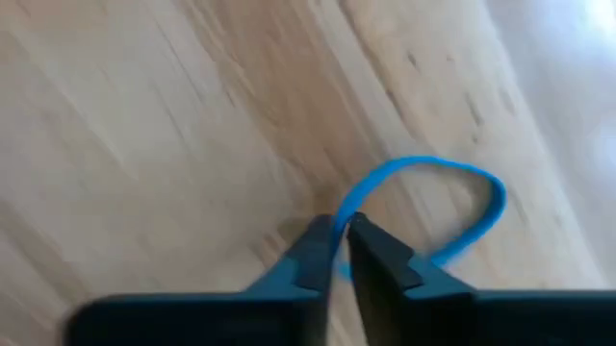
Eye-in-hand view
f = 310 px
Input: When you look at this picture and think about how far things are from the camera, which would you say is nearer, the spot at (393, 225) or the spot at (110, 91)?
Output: the spot at (110, 91)
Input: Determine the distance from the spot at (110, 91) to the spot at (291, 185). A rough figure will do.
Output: 6 cm
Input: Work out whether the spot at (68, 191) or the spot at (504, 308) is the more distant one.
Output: the spot at (68, 191)
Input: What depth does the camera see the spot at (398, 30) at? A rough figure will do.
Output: 11 cm
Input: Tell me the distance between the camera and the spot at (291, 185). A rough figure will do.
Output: 11 cm
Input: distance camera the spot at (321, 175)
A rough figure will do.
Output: 11 cm
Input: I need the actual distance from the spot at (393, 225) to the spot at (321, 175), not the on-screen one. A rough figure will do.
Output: 3 cm
